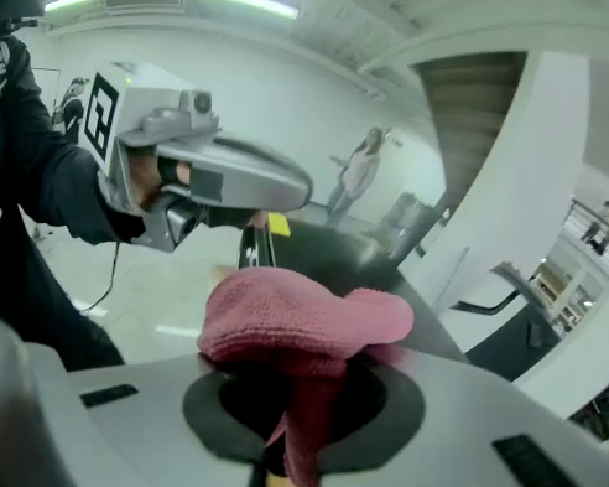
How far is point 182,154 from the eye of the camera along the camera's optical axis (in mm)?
105

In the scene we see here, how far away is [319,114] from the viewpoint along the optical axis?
9.278 feet

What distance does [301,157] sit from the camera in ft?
10.631

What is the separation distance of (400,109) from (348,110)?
3.521 feet

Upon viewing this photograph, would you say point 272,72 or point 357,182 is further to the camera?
point 357,182

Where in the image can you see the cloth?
(295, 314)

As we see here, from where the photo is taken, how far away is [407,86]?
79.70 inches

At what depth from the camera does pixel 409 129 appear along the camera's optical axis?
10.215 ft

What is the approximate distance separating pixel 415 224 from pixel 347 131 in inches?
83.17

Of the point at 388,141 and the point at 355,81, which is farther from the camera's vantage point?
the point at 388,141

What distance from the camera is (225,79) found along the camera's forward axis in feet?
7.326

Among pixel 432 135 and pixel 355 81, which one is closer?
pixel 355 81

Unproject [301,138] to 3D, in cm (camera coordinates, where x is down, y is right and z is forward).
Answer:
(-185.3, -5.6, 302.6)

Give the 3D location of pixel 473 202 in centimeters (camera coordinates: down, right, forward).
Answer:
(-23.8, 99.5, 86.5)

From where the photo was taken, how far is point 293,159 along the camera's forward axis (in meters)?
3.235

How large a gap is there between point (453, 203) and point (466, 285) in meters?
2.161

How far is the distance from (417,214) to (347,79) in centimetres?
252.5

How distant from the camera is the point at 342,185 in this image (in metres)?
3.663
